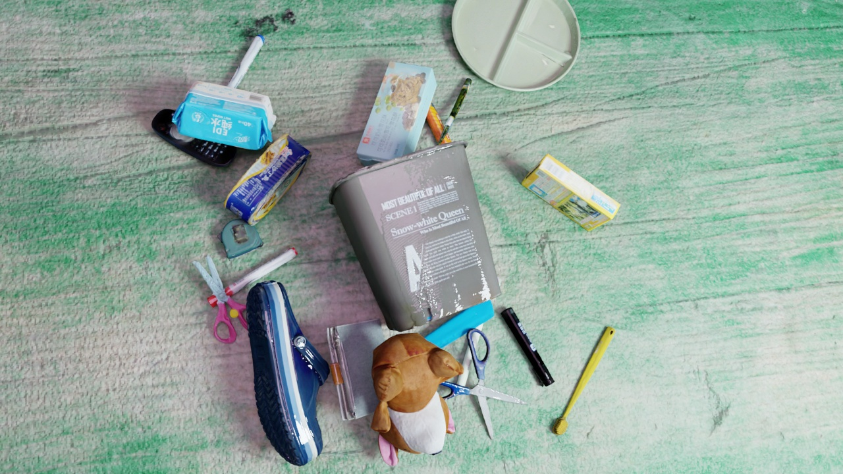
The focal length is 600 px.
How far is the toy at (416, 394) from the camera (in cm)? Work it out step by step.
Edge pixels: (396, 334), (395, 465)
Physical span parallel to the image plane ≈ 17.4 cm
Span in pixels = sqrt((396 - 395)^2 + (465 - 334)^2) = 131 px
Depth = focal length * physical span / span in pixels = 600 * 17.4 / 131 = 79.7 cm
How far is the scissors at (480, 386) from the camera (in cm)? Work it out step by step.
Edge pixels: (473, 328), (492, 438)
Physical span parallel to the image plane ≈ 16.5 cm
Span in pixels = sqrt((492 - 473)^2 + (438 - 328)^2) = 112 px
Depth = focal length * physical span / span in pixels = 600 * 16.5 / 112 = 88.4 cm
